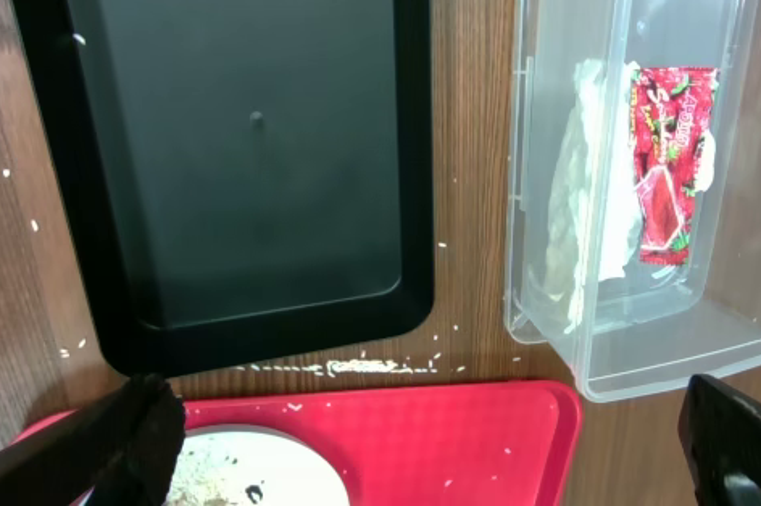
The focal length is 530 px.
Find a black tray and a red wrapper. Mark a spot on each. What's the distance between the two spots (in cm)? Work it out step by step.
Black tray: at (228, 39), depth: about 28.0 cm
Red wrapper: at (673, 89), depth: about 33.5 cm
Offset across the image: about 26.5 cm
Depth offset = 33.5 - 28.0 = 5.5 cm
Total distance = sqrt(offset across the image^2 + depth offset^2) = sqrt(26.5^2 + 5.5^2) = 27.1 cm
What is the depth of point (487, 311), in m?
0.39
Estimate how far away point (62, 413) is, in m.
0.31
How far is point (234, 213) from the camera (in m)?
0.31
